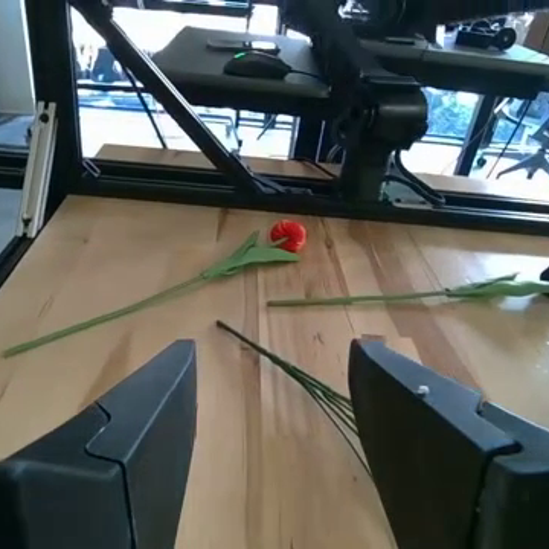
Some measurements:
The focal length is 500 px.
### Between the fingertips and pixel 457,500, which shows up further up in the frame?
The fingertips

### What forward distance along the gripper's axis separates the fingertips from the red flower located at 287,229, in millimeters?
Approximately 402 millimeters

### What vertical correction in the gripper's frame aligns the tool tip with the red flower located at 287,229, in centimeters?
Down: 7.9 centimeters

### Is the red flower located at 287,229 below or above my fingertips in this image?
Above

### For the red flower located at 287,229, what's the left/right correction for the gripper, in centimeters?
Right: 4.2 centimeters

